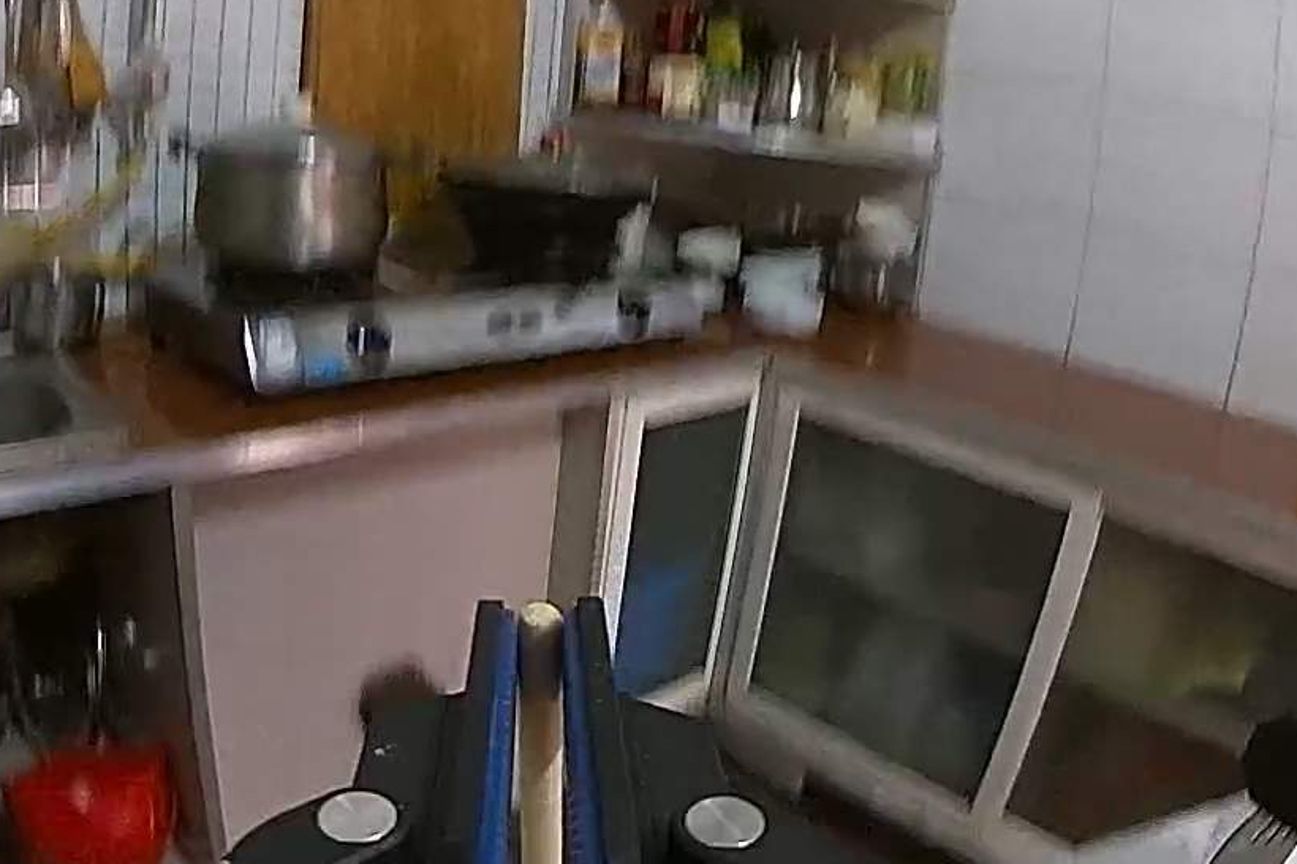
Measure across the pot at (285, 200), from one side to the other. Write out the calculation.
True span ≈ 17.4 cm
Opposite edges: (280, 124), (288, 273)
Span in pixels = √((288 - 280)² + (273 - 124)²) = 149 px
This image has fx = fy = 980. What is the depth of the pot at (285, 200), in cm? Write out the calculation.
Depth = focal length × true span / span in pixels = 980 × 17.4 / 149 = 114.4 cm
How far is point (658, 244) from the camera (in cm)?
192.8
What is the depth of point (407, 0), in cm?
150.0
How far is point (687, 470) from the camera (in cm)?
140.3
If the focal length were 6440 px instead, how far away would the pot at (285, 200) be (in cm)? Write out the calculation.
Depth = focal length × true span / span in pixels = 6440 × 17.4 / 149 = 752.1 cm
